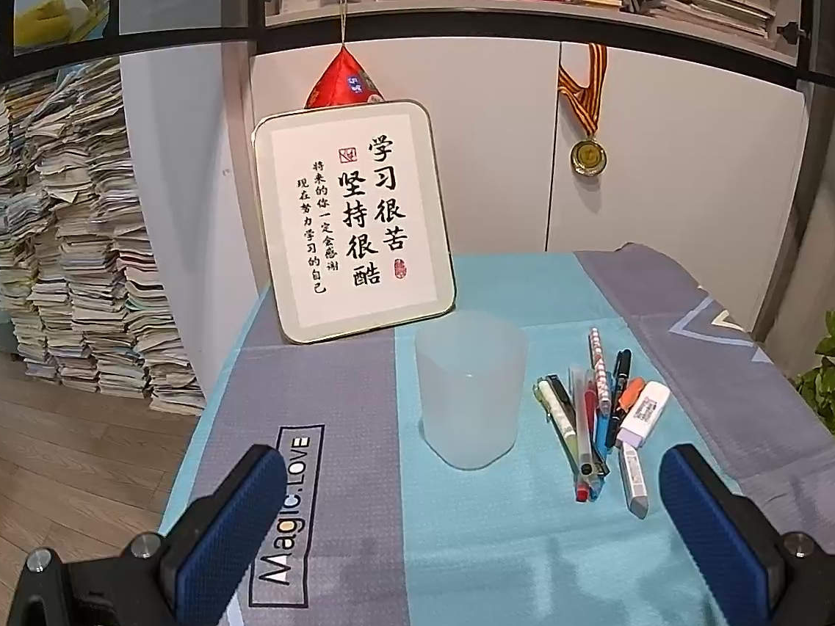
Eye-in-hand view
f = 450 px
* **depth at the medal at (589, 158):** 709 mm.
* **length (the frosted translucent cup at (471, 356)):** 115 mm.
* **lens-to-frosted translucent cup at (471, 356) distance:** 324 mm.
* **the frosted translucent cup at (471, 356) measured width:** 69 mm.
